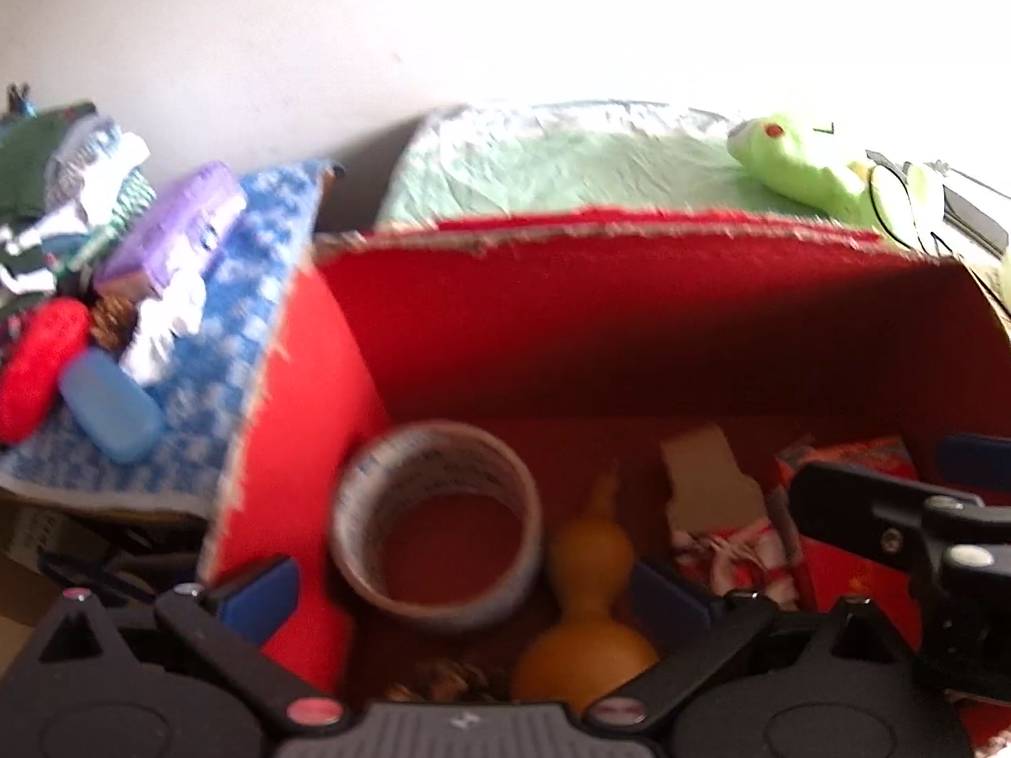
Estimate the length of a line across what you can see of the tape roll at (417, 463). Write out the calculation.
Real size ≈ 8.4 cm
Edge pixels: (334, 504), (541, 545)
Size in pixels = sqrt((541 - 334)^2 + (545 - 504)^2) = 211 px
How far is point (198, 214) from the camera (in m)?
0.410
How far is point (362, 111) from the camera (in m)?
0.529
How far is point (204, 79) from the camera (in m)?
0.472
